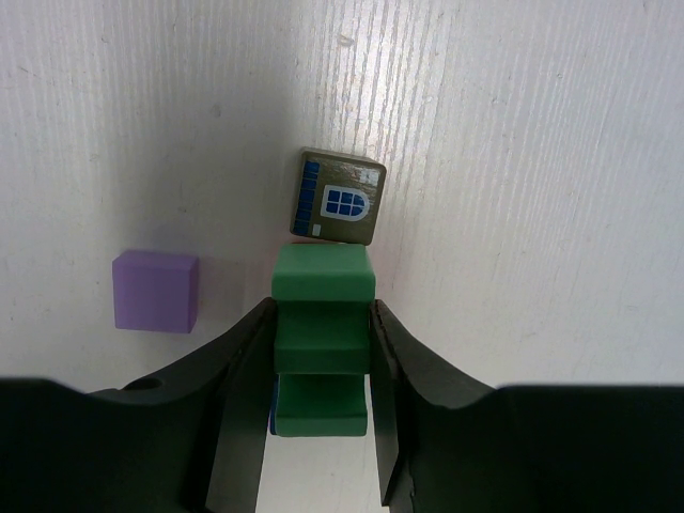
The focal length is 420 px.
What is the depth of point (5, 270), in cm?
16.9
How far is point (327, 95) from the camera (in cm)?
15.9
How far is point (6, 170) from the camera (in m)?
0.16
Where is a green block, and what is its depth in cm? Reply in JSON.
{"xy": [316, 405], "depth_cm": 13.4}
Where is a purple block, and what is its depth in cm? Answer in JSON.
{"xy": [155, 283], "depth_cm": 16.3}
